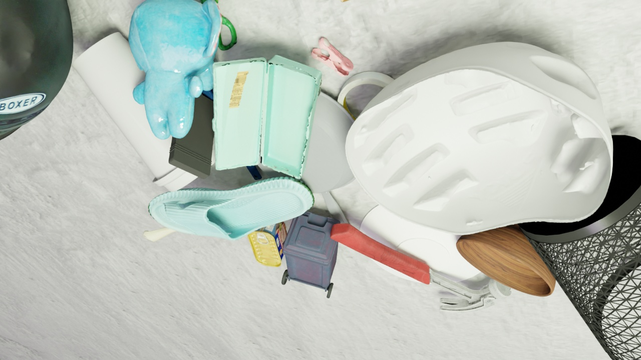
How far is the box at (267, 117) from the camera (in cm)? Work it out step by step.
Edge pixels: (277, 55), (277, 171)
Actual span parallel to the image plane ~ 15.6 cm
Span in pixels = 171 - 55 = 116 px
Focal length ~ 460 px
Depth = focal length * actual span / span in pixels = 460 * 15.6 / 116 = 61.9 cm
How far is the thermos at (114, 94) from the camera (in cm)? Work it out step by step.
Edge pixels: (101, 38), (199, 177)
Actual span parallel to the image plane ~ 25.2 cm
Span in pixels = sqrt((199 - 101)**2 + (177 - 38)**2) = 170 px
Depth = focal length * actual span / span in pixels = 460 * 25.2 / 170 = 68.2 cm
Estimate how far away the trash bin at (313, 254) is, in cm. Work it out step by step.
Edge pixels: (315, 214), (306, 284)
Actual span parallel to the image plane ~ 12.6 cm
Span in pixels = sqrt((315 - 306)**2 + (284 - 214)**2) = 71 px
Depth = focal length * actual span / span in pixels = 460 * 12.6 / 71 = 81.6 cm
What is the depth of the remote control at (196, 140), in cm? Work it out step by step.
Edge pixels: (201, 94), (192, 174)
Actual span parallel to the image plane ~ 11.2 cm
Span in pixels = sqrt((201 - 192)**2 + (174 - 94)**2) = 81 px
Depth = focal length * actual span / span in pixels = 460 * 11.2 / 81 = 63.6 cm
